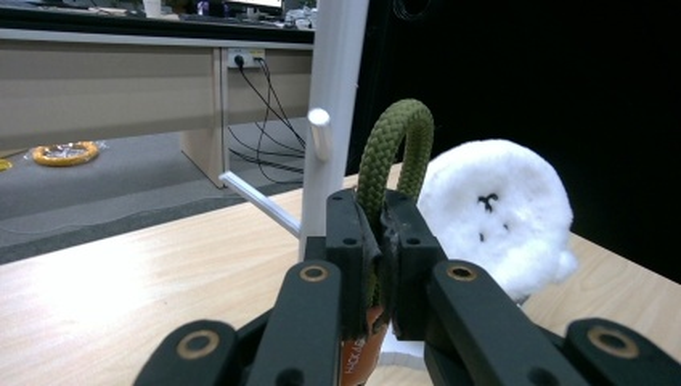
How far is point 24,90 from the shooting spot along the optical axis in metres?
1.041

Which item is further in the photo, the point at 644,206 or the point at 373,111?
the point at 373,111

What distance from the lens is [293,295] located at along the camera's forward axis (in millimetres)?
64

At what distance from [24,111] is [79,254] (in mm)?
1067

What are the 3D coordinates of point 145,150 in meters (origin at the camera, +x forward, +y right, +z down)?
(1.844, -1.035, -0.227)

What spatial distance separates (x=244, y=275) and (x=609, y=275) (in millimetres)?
433

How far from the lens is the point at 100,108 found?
3.875 ft

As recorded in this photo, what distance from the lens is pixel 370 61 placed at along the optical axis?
1.307 m

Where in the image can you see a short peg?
(318,127)

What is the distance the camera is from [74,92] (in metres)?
1.116

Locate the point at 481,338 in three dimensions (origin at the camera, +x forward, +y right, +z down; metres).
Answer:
(0.053, 0.022, 0.022)

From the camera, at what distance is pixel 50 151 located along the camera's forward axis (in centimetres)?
159.4

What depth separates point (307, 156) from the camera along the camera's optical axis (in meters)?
0.165

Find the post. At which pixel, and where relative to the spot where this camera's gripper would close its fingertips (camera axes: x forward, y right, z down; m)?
[338, 97], offset (0.035, -0.010, -0.048)

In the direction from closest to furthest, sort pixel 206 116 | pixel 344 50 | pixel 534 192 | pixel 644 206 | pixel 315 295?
1. pixel 315 295
2. pixel 344 50
3. pixel 534 192
4. pixel 644 206
5. pixel 206 116

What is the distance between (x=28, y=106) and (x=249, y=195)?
50.92 inches

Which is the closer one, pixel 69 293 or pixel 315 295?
pixel 315 295

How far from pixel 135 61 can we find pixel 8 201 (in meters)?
0.752

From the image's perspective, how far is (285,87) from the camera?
5.143ft
